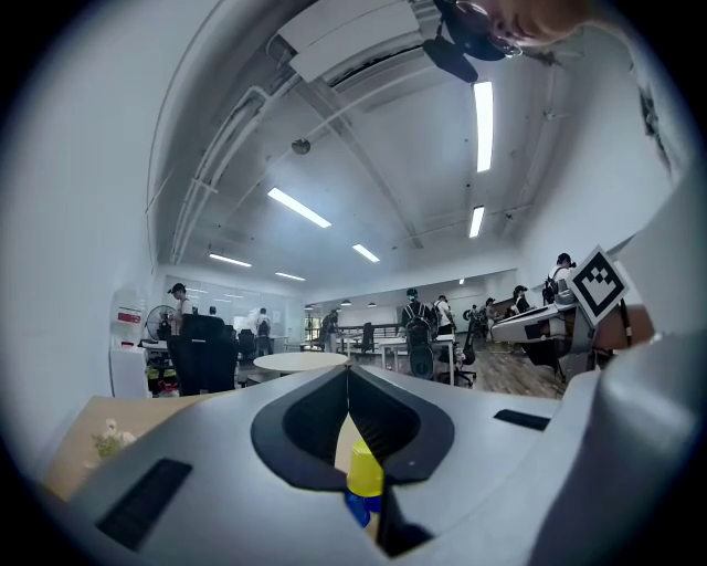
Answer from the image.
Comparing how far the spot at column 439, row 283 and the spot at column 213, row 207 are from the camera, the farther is the spot at column 439, row 283.
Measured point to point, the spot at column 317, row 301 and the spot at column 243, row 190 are 4.47 m apart.
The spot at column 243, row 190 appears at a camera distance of 2.72 m.
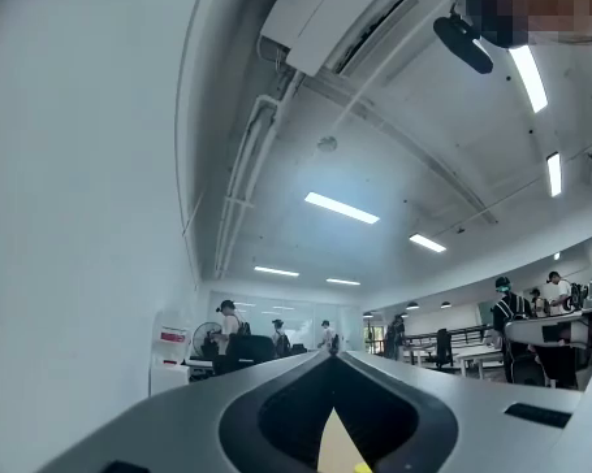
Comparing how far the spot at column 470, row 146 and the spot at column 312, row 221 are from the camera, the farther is the spot at column 312, row 221.
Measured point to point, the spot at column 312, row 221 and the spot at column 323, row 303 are 2.67 m apart.
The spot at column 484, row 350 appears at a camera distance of 1.56 m.
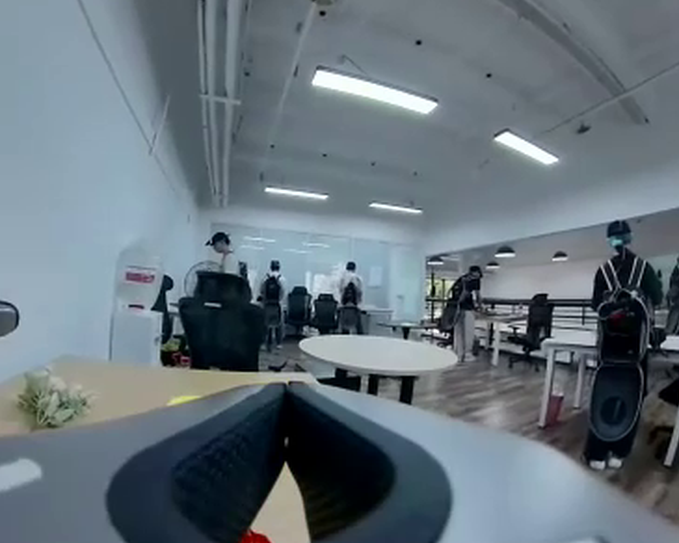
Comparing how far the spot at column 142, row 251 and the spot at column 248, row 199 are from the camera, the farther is the spot at column 248, row 199.
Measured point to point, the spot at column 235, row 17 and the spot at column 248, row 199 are 3.93 m apart.
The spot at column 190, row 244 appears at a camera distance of 4.31 m.
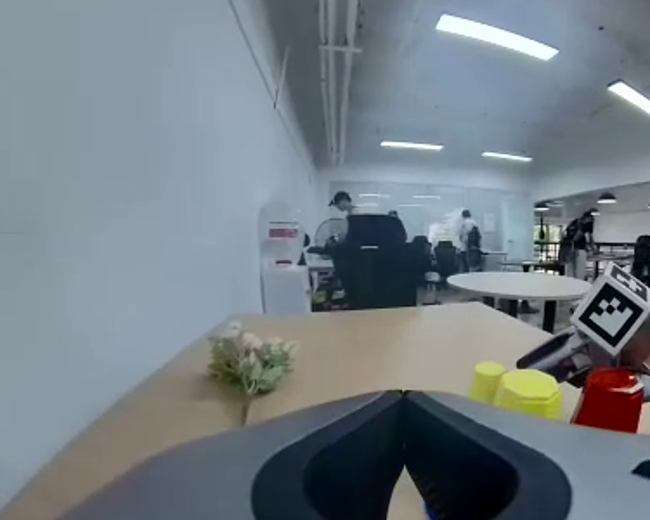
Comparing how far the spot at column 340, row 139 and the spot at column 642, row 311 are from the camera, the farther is the spot at column 340, row 139.
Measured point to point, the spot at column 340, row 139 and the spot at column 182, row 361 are 4.18 m apart.
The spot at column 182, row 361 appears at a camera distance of 0.62 m.
